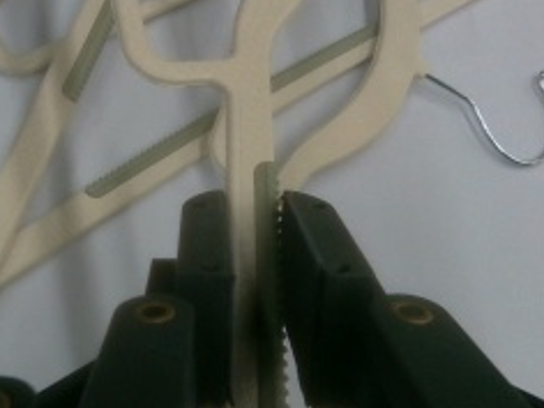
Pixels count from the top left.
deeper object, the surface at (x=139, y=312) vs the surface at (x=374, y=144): surface at (x=374, y=144)
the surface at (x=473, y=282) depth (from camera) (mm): 216
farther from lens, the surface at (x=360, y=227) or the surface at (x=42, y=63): surface at (x=360, y=227)
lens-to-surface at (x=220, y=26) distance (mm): 195
